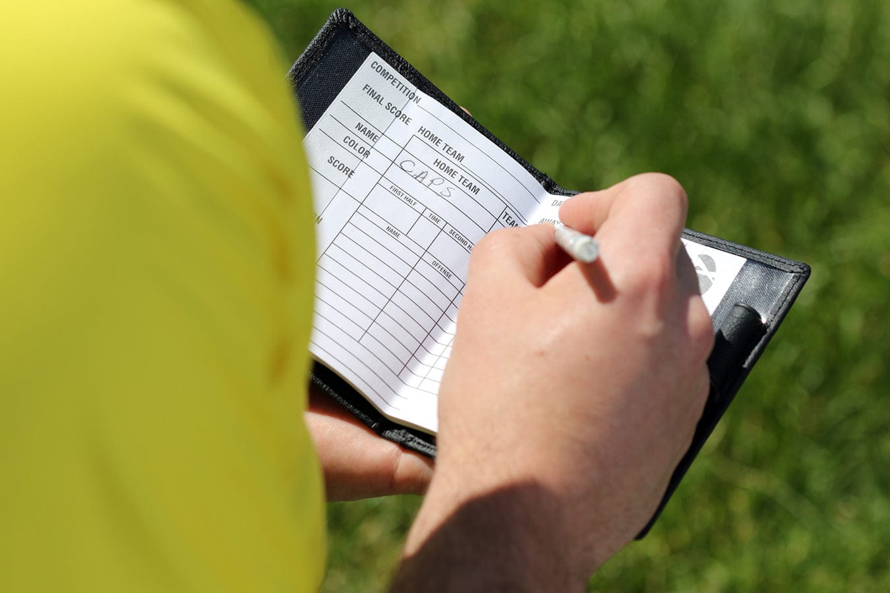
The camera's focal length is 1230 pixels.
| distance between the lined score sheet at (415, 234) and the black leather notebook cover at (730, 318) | 0.097 meters |
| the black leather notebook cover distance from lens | 0.356 meters |
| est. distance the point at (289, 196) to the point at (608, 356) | 0.116 meters |
